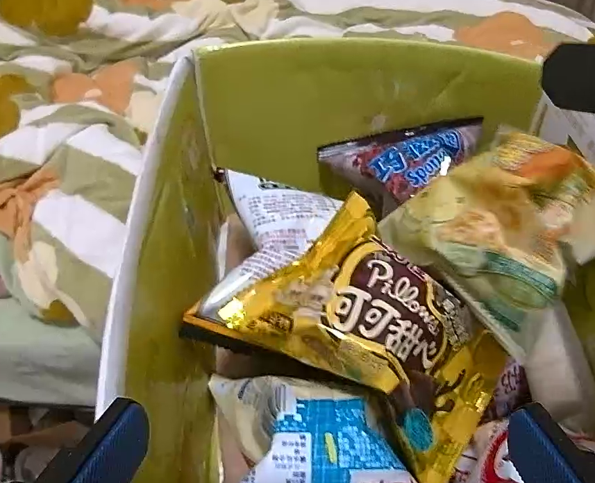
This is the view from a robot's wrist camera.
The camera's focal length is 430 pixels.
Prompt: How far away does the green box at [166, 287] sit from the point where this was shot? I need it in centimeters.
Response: 18.6 cm

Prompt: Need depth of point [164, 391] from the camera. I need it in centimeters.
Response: 16.5 cm

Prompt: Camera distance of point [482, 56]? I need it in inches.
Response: 9.8 in

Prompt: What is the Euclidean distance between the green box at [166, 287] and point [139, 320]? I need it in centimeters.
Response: 3.4 cm

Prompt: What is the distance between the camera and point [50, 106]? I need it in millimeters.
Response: 658 mm

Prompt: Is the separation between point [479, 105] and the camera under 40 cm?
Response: Yes

